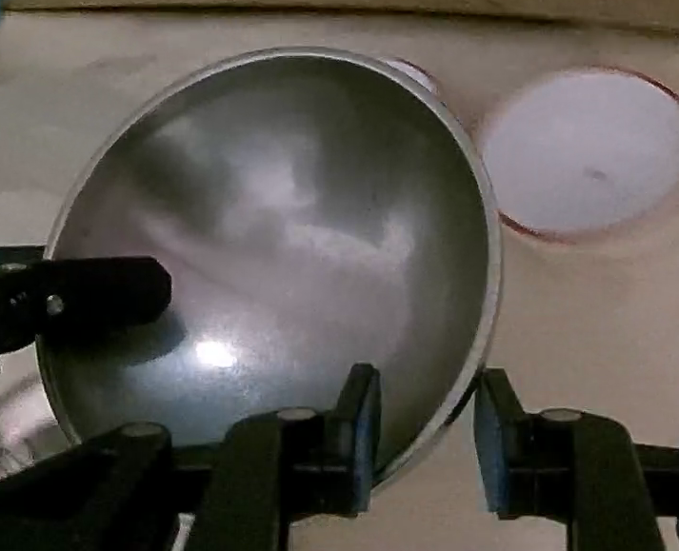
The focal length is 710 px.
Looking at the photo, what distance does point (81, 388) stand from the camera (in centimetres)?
16.2

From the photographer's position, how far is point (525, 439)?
0.098 meters

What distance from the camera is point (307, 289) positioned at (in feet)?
0.569

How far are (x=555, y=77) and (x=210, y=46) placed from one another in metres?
0.225

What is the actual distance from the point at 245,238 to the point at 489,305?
7.0 cm

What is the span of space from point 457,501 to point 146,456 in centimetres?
16.3

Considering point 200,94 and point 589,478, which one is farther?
point 200,94

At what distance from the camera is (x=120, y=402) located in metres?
0.164

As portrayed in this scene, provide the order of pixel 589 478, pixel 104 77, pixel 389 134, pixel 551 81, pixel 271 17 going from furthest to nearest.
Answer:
pixel 104 77, pixel 271 17, pixel 551 81, pixel 389 134, pixel 589 478

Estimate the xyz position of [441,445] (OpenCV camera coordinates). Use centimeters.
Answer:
(3.4, 6.0, 23.9)

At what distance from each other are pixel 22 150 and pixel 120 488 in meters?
0.415

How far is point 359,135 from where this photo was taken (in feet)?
0.531

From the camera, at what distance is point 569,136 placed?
0.896ft

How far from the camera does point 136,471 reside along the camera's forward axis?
0.083 m

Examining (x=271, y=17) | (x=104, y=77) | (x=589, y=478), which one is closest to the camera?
(x=589, y=478)

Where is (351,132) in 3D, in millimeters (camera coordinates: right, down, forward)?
(3, -33, 163)

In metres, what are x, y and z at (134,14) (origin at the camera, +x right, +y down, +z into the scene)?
(-0.146, -0.177, 0.452)

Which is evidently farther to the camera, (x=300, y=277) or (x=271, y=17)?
(x=271, y=17)

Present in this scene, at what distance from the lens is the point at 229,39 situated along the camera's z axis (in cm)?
40.1

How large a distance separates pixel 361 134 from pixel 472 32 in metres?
0.197

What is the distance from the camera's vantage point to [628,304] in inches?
9.49

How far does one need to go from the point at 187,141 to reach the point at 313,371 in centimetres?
6.6

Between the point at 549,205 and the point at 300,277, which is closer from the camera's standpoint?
the point at 300,277
